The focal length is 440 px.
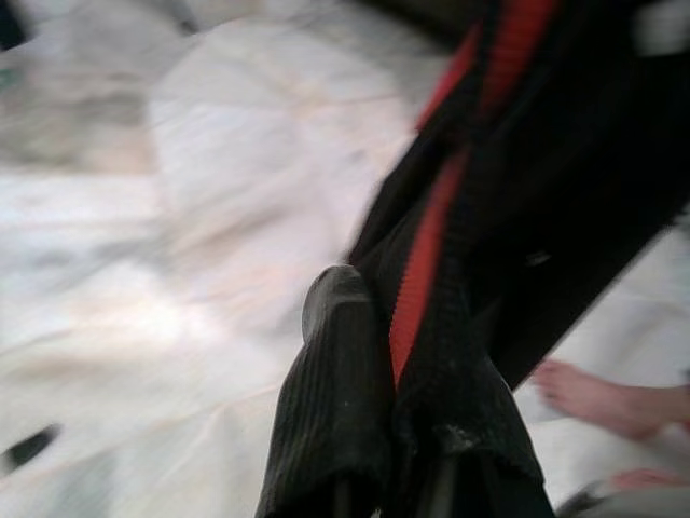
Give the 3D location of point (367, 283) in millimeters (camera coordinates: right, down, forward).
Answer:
(3, 5, 84)

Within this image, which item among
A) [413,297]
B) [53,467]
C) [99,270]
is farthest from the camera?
[99,270]

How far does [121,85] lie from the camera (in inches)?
37.87

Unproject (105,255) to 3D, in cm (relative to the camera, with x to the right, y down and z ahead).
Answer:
(-44.6, -0.6, 78.7)

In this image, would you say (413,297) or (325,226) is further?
(325,226)

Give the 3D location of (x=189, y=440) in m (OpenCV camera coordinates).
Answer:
(-0.247, 0.279, 0.663)

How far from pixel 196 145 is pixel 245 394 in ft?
1.73

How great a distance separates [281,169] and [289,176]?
2.2 cm

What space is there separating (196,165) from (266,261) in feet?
0.86

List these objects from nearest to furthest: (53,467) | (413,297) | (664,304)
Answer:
(413,297), (53,467), (664,304)

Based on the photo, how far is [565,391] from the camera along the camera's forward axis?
0.83 metres

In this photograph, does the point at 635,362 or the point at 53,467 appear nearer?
the point at 53,467

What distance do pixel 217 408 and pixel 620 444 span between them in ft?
2.48

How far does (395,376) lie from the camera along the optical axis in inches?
2.37

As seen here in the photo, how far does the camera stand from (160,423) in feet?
2.17

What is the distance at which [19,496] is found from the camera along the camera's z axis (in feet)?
1.93

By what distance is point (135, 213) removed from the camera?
82.5cm

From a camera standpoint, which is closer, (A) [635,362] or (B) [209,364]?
(B) [209,364]

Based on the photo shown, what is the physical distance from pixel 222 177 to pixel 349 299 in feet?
2.86

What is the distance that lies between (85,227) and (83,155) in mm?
163

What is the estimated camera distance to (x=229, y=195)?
86.9 centimetres

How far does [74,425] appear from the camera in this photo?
2.091ft

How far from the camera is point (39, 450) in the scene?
615 mm
